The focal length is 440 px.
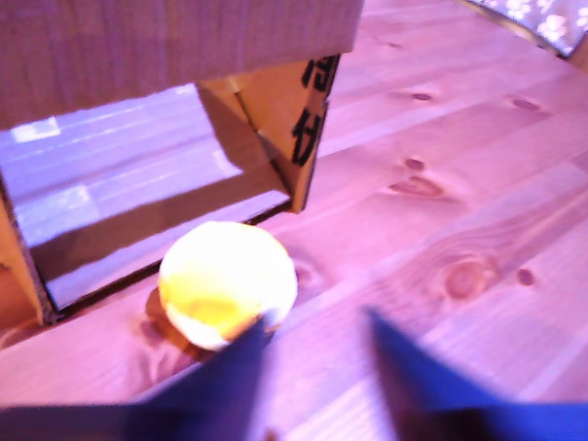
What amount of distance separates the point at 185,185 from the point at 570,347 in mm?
221

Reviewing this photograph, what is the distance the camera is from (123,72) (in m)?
0.133

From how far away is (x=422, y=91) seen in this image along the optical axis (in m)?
0.403

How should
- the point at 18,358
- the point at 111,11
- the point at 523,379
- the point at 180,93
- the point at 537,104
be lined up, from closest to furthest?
the point at 111,11 < the point at 18,358 < the point at 523,379 < the point at 180,93 < the point at 537,104

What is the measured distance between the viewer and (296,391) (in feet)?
0.627

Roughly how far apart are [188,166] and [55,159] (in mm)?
62

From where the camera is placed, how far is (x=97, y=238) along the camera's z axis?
0.208m

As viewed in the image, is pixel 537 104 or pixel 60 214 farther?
pixel 537 104

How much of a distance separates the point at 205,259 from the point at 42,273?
0.079m

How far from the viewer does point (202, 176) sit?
23.9 cm

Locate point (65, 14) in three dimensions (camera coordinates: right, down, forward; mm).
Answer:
(-58, -53, 113)

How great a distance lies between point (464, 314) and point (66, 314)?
0.196 metres

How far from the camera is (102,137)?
0.719ft

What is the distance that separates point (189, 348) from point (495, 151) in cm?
28.3

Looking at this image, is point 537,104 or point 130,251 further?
point 537,104

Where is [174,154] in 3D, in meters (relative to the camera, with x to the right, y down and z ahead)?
(-0.063, -0.035, 0.234)

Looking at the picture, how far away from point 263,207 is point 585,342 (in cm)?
19.0

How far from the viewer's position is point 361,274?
0.242 meters

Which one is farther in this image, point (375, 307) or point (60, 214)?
point (375, 307)

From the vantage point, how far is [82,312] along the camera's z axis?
0.201 meters

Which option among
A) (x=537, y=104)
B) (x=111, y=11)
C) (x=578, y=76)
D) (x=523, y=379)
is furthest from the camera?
(x=578, y=76)

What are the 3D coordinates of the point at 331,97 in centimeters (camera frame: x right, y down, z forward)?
(3.2, -10.3, 37.0)

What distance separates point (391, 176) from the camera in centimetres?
30.8
